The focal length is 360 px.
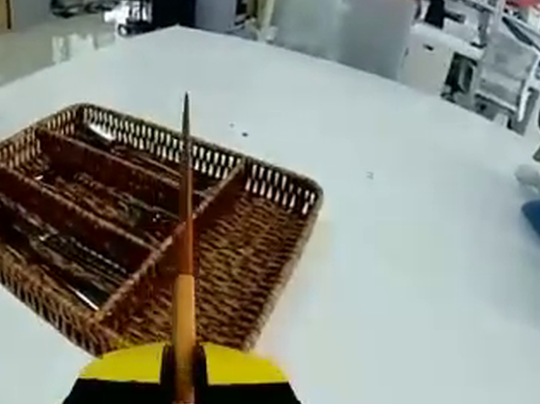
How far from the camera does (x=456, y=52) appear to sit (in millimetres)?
2423

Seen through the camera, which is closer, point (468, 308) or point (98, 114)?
point (468, 308)

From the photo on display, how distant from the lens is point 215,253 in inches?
13.38

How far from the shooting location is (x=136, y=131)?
1.412 feet

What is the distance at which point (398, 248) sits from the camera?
0.41 meters

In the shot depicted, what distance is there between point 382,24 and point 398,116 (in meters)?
0.51

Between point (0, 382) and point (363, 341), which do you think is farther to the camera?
point (363, 341)

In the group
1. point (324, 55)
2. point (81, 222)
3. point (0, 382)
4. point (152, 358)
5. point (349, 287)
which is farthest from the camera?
point (324, 55)

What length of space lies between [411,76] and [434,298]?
258.2 centimetres

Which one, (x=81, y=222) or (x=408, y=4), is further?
(x=408, y=4)

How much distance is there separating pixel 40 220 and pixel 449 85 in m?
3.01

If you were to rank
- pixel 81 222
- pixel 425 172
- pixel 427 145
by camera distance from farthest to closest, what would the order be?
1. pixel 427 145
2. pixel 425 172
3. pixel 81 222

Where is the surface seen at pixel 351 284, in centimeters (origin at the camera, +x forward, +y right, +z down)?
(35.5, 8.5, 8.2)

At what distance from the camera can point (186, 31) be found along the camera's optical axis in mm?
1024

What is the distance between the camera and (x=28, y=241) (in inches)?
11.49

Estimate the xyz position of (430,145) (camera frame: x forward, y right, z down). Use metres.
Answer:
(0.657, 0.321, -0.103)

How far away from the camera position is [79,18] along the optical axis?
13.895ft

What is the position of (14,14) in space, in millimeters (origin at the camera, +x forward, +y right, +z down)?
(3368, -3174, -2484)

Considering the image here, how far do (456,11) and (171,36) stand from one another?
4010 millimetres

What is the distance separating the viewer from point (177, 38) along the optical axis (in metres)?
0.95

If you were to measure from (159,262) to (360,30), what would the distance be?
42.94 inches

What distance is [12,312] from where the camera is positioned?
0.24 m

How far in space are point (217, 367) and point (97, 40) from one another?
4.27 meters
